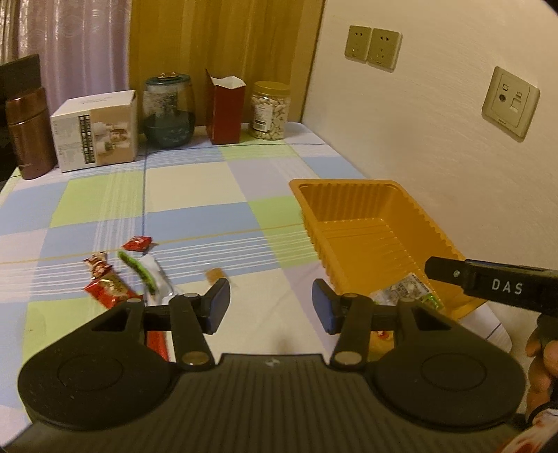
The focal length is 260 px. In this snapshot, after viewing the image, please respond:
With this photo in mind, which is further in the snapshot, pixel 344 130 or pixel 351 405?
pixel 344 130

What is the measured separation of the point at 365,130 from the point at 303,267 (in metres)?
0.372

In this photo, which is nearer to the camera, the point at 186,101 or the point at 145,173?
the point at 145,173

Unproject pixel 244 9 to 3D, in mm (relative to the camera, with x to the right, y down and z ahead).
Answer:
(-67, -523, 485)

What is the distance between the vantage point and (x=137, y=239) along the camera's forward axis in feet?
1.034

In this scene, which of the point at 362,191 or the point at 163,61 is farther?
the point at 163,61

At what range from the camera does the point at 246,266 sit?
12.90 inches

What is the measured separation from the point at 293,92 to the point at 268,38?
7.16 inches

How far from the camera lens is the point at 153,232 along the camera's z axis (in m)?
0.350

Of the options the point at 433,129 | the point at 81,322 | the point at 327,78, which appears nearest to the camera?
the point at 81,322

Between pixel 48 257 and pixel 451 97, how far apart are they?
0.674 meters

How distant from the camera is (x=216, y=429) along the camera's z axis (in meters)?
0.037

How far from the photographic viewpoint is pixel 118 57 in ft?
3.224

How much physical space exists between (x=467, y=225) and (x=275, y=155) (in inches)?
16.59

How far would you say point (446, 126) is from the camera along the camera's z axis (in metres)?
0.347

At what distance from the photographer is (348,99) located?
56.5cm

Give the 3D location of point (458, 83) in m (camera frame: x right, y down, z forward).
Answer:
(0.306, -0.224, 0.298)

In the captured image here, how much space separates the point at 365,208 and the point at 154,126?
1.497 ft

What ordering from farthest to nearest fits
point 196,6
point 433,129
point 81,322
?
point 196,6, point 433,129, point 81,322

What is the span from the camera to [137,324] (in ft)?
0.238

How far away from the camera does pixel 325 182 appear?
15.17 inches

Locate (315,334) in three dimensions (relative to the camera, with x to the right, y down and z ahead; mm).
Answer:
(48, 124, 263)

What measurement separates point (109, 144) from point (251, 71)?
40.5cm
